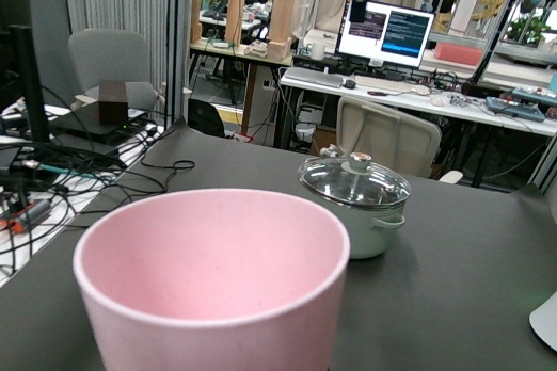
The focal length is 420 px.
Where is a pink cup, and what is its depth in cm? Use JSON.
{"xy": [210, 286], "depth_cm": 15.1}
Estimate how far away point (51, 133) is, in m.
1.114
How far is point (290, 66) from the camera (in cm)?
254.7
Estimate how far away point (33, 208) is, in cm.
84.4
